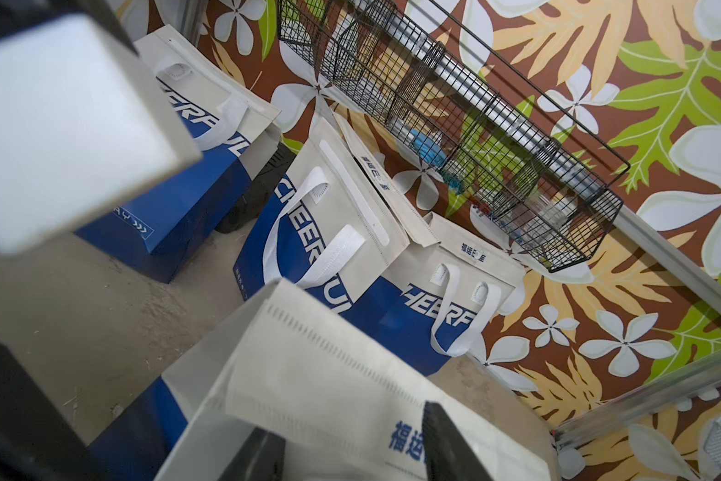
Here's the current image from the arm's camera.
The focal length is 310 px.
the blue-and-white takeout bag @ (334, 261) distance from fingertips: 0.219 metres
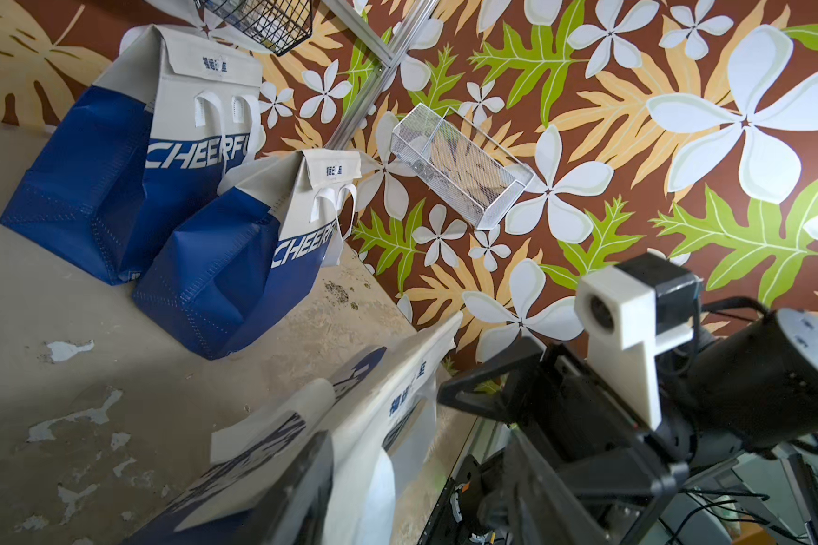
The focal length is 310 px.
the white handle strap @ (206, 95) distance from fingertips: 0.393 metres
